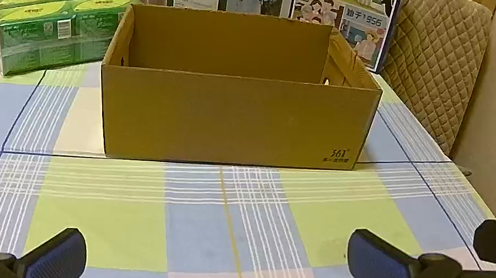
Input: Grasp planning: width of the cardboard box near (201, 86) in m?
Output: 0.328 metres
